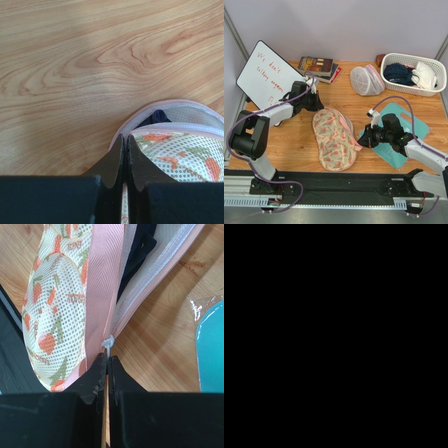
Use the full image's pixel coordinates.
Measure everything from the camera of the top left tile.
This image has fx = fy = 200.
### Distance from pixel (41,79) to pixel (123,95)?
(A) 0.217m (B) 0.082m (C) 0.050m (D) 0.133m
B

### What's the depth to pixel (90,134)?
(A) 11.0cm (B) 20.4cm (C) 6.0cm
B

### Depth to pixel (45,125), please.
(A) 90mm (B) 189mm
B

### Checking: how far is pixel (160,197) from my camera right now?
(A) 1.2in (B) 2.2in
A

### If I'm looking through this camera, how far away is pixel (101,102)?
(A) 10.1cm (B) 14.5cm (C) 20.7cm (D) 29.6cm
C

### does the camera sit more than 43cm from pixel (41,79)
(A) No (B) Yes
A

